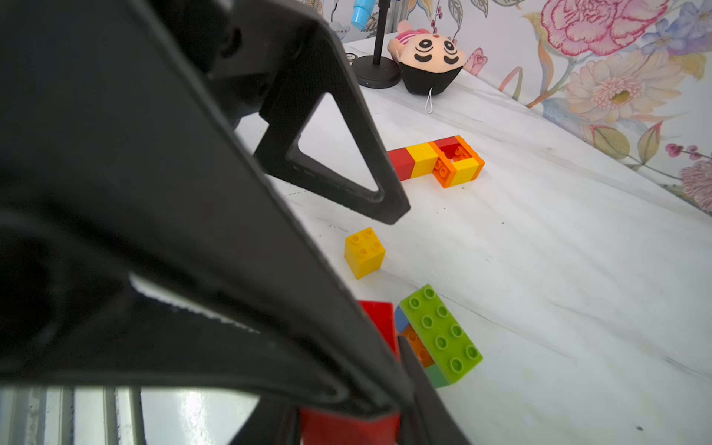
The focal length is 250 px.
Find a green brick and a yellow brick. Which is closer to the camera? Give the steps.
Green brick: at (456, 356), depth: about 18.8 cm
Yellow brick: at (424, 155), depth: about 36.1 cm
Compare the depths: 18.8 < 36.1
Closer: green brick
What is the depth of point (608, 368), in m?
0.241
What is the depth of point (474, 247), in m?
0.312
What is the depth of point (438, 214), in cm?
34.0
